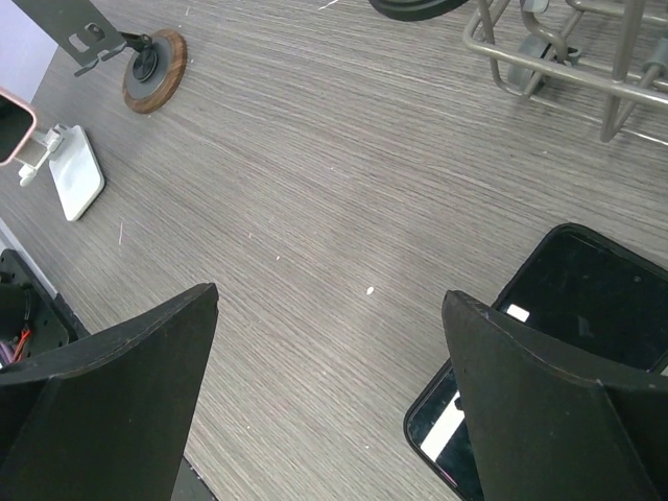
Seen from the camera, the point at (223, 286) lies at a depth of 13 in.
From where the picture was taken, the point at (245, 341) is about 12 in away.
Measured from the camera, the point at (553, 406) is 3 in away.
By my estimate, the point at (337, 138) is 12 in from the camera.
From where the picture was taken, the point at (384, 456) is about 10 in away.
From the lens, the point at (306, 482) is about 10 in away.
The depth of the point at (126, 94) is 17 in.
A straight line from the point at (126, 94) to the point at (384, 456) would be 17 in long.
